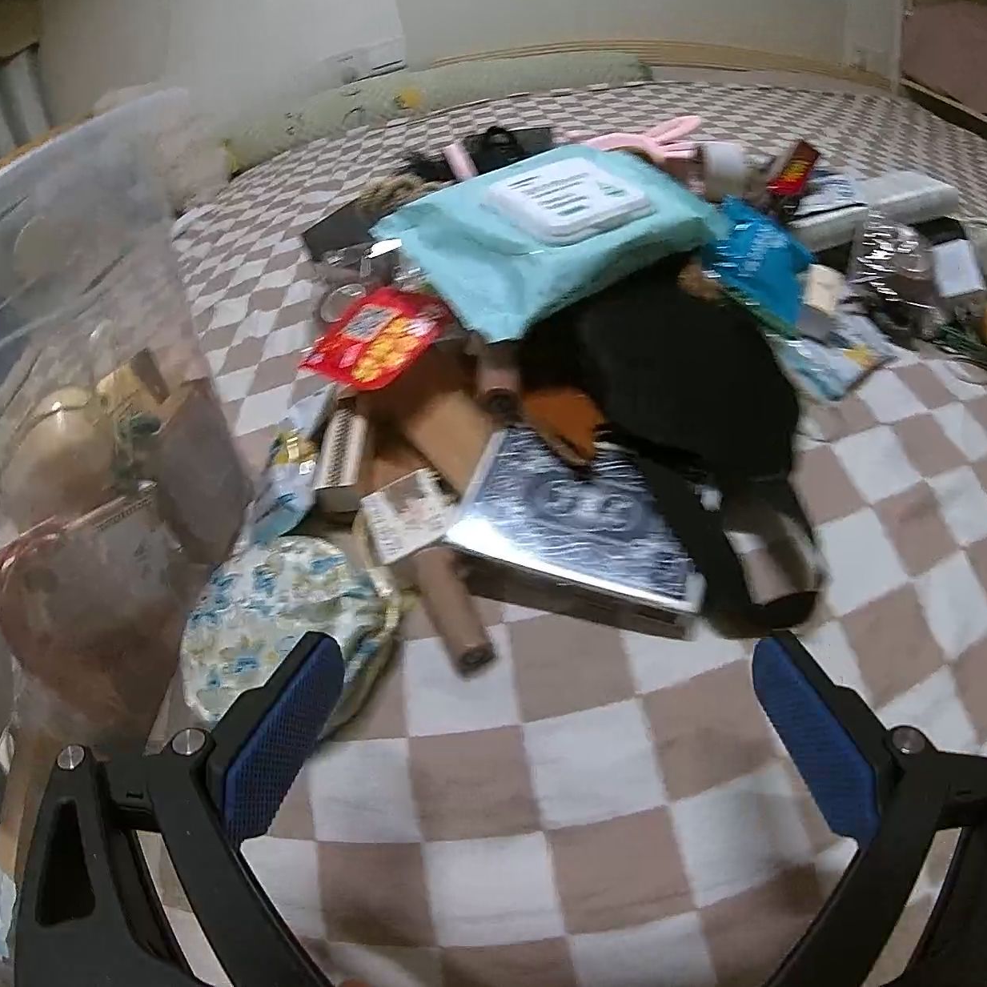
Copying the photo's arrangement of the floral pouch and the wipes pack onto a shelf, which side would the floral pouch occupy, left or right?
Left.
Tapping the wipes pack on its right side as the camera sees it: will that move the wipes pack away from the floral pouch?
No.
